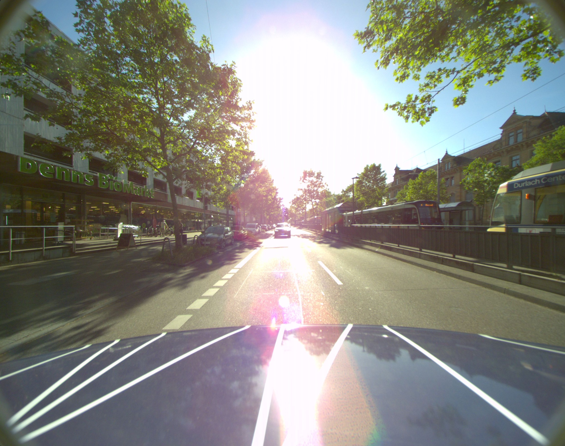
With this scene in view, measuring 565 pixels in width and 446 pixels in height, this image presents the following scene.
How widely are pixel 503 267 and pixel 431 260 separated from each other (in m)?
2.05

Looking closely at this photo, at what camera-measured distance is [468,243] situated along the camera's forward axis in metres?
5.35

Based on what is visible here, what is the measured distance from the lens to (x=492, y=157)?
36.7 m

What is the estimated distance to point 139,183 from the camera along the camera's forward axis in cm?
2380

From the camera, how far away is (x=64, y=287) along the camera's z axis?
5.31 metres

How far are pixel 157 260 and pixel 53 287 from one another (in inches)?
136

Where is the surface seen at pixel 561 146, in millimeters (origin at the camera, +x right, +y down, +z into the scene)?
(32646, -9203, 23332)

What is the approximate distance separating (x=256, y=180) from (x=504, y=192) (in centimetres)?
1902

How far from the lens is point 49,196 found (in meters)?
11.7

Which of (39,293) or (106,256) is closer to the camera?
(39,293)

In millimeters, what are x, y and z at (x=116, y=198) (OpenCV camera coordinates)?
(-12167, -1963, 14486)

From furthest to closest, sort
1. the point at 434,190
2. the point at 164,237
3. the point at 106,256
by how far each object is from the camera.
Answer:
the point at 434,190 → the point at 164,237 → the point at 106,256

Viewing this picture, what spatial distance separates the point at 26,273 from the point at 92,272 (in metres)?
2.01

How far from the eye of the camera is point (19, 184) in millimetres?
9352

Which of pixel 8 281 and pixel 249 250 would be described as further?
pixel 249 250

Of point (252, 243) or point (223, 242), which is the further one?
point (252, 243)

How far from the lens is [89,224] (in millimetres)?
14028

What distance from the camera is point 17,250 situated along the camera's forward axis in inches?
345

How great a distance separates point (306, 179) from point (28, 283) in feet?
111

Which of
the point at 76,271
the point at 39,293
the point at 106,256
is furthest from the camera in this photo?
the point at 106,256

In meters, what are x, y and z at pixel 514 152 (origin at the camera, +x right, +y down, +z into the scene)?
(38.61, -12.20, 33.22)

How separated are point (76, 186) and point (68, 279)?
648 cm

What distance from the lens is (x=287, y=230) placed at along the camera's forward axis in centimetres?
2353
